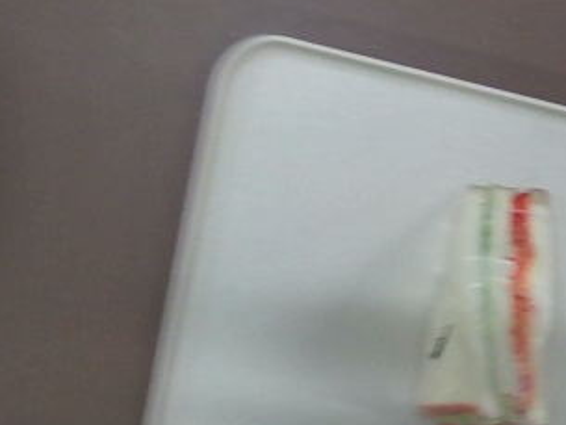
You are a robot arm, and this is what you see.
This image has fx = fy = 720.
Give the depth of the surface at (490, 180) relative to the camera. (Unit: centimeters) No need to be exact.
41 centimeters.
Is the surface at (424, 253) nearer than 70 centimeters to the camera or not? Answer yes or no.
Yes.
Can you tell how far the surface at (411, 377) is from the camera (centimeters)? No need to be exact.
42 centimeters.
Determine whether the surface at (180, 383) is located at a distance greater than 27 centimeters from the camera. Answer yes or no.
Yes.
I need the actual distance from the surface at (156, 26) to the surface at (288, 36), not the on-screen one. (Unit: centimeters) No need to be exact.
7 centimeters.
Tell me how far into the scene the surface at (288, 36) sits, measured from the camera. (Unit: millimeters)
416 millimeters.
